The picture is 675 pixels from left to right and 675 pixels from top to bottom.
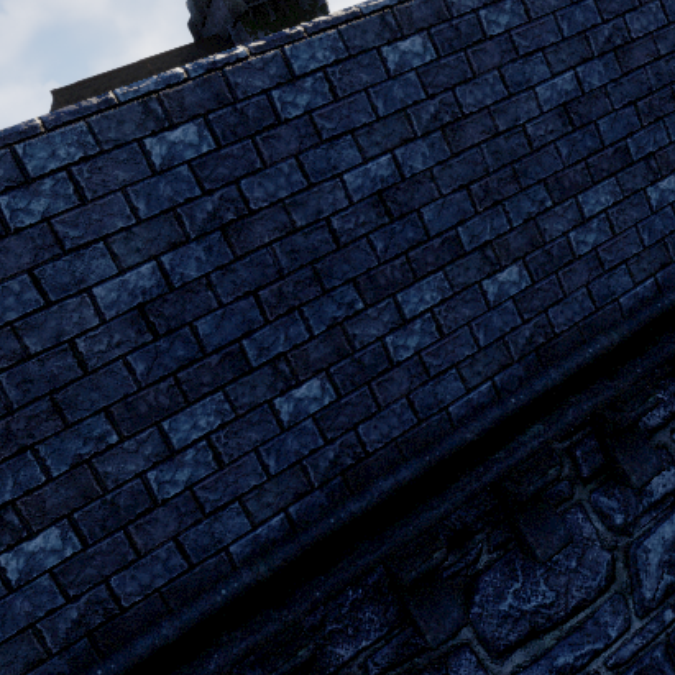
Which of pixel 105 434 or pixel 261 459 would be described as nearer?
pixel 105 434

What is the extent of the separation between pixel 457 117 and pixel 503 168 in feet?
1.42

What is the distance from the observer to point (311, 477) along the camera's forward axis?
288cm

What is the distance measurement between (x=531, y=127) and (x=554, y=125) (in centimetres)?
18

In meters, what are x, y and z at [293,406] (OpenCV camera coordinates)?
(-0.26, 0.38, 2.85)

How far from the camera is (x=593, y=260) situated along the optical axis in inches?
147

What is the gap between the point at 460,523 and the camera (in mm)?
3870

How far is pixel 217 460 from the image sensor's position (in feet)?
8.77

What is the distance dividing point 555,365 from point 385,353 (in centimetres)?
120

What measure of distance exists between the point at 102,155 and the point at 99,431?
136 cm

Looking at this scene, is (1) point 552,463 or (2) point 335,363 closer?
(2) point 335,363

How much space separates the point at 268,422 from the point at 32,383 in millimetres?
1192

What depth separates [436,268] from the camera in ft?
10.6

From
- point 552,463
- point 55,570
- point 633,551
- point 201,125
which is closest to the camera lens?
point 55,570

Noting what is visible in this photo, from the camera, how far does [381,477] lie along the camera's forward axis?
3042 mm

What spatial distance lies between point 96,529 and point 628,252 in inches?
148

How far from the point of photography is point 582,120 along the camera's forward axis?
12.2ft

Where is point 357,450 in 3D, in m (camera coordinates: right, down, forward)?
(0.09, 0.64, 3.00)

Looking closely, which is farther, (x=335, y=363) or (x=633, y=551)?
(x=633, y=551)

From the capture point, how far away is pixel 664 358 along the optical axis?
407 centimetres

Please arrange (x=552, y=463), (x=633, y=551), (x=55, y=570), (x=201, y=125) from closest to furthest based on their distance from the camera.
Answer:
1. (x=55, y=570)
2. (x=201, y=125)
3. (x=552, y=463)
4. (x=633, y=551)

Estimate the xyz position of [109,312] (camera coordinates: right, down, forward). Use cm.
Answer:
(-114, -12, 247)

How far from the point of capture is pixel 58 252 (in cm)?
238
